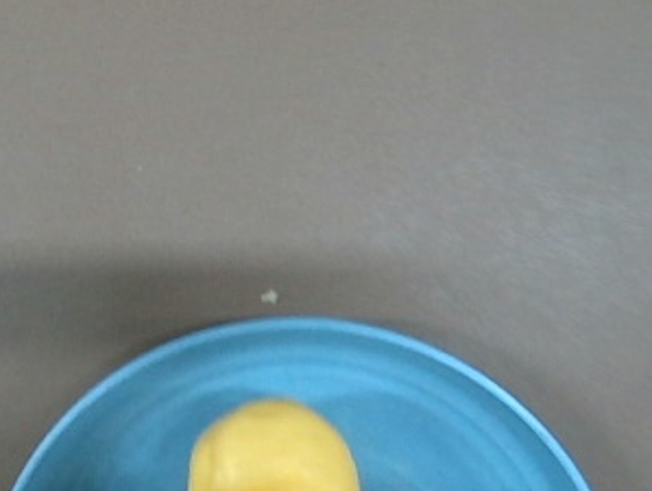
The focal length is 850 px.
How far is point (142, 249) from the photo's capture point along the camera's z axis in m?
0.275

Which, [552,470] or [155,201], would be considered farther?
[155,201]

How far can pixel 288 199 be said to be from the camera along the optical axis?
0.273 meters

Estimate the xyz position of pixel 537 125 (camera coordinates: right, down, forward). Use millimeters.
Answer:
(66, -37, 270)

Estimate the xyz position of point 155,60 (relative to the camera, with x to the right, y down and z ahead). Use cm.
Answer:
(-5.5, -6.0, 27.7)

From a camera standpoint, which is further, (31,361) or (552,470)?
(31,361)

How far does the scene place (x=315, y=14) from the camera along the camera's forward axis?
27.5 centimetres

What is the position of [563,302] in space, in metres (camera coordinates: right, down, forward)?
(0.075, 0.018, 0.268)

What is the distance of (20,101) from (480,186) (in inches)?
5.99

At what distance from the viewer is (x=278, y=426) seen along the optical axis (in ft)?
0.755

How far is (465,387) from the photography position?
25.7 centimetres

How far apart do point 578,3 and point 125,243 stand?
16.2 cm

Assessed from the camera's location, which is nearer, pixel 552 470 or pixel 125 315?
pixel 552 470

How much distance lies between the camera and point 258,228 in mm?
273

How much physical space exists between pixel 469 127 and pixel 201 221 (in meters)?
0.090

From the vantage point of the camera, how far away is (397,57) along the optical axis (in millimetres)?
273

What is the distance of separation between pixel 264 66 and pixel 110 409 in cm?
11.9

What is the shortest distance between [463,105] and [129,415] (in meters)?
0.143

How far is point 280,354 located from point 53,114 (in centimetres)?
10.9

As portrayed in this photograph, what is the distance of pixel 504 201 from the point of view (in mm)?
270

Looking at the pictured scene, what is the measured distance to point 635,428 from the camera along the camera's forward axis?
26.6 cm
